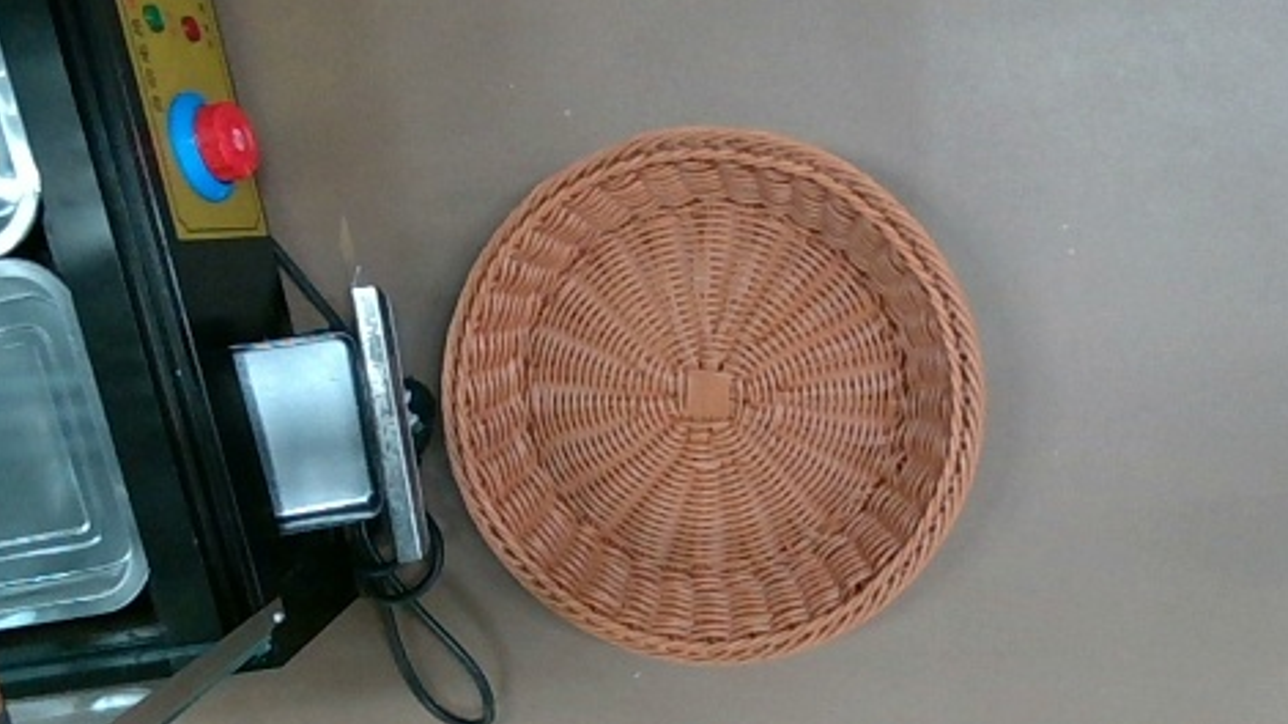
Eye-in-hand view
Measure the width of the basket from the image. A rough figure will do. roughly 11 in
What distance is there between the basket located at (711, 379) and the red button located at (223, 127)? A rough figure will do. roughly 12 in
